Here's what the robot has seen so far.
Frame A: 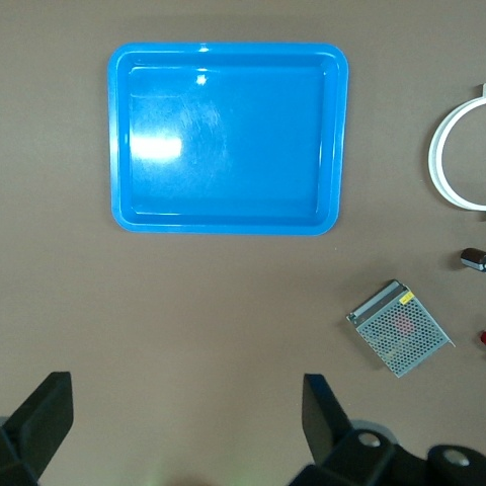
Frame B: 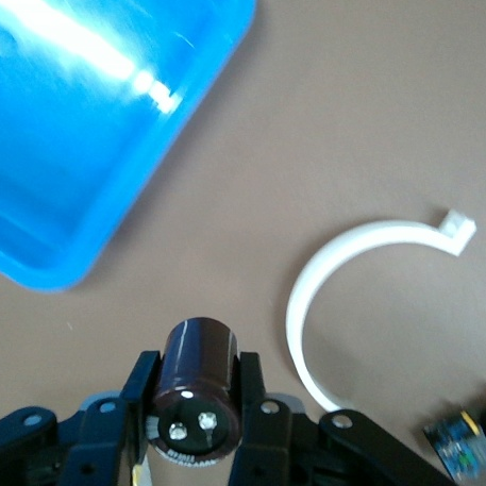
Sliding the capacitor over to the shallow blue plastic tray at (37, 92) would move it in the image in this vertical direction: up.
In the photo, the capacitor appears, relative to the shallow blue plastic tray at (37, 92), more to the right.
